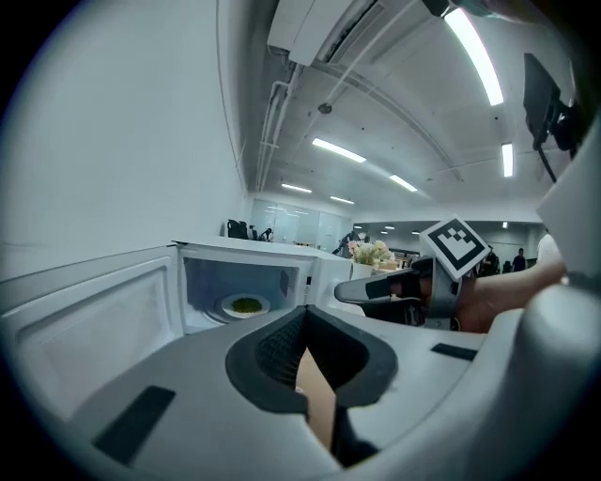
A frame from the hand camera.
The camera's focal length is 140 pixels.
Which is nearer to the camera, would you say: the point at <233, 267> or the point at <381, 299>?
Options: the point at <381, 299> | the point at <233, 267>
the point at <381, 299>
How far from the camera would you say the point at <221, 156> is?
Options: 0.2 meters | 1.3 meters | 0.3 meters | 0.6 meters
1.3 meters
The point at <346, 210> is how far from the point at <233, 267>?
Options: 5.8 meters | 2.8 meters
5.8 meters
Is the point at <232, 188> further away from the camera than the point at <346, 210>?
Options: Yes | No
No
